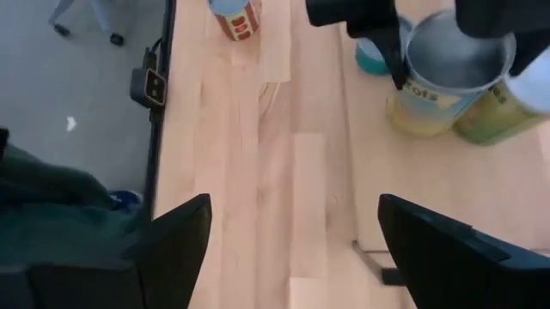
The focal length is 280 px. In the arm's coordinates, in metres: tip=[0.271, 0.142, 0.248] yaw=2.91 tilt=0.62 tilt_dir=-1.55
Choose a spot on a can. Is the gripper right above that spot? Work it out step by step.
Can: at (459, 63)
Spot straight below the gripper: (317, 219)
Error right in the image ≈ 0.111 m
Error up in the image ≈ 0.105 m
Image right, in the arm's axes = (cos(yaw), sin(yaw)) = (cos(2.91), sin(2.91)) = (-0.973, 0.230)
Image up, in the arm's axes = (-sin(yaw), cos(yaw)) = (-0.230, -0.973)
Move = error right × image right + error up × image up = 0.111 × (-0.973, 0.230) + 0.105 × (-0.230, -0.973) = (-0.132, -0.077) m
New position = tip + move = (0.271, 0.142) + (-0.132, -0.077) = (0.139, 0.065) m
Length of the move = √((-0.132)² + (-0.077)²) = 0.153 m
Lined up (within 0.02 m)? 0.153 ≥ 0.02, so no
